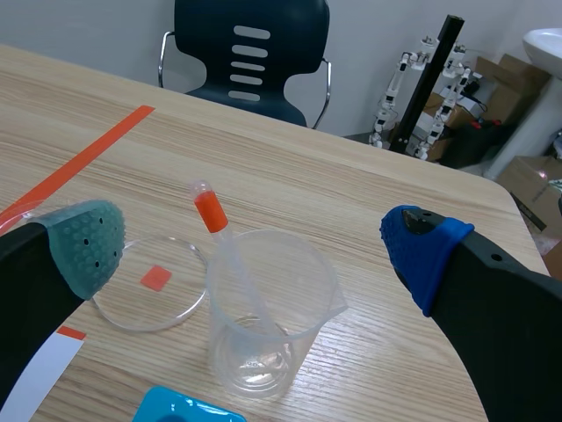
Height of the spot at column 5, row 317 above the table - 18 centimeters
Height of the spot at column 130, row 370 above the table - 0 centimeters
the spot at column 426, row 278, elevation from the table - 19 centimeters
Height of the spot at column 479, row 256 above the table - 21 centimeters
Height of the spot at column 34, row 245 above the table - 19 centimeters
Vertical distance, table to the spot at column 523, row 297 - 21 centimeters
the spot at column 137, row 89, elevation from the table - 0 centimeters
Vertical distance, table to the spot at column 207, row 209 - 12 centimeters
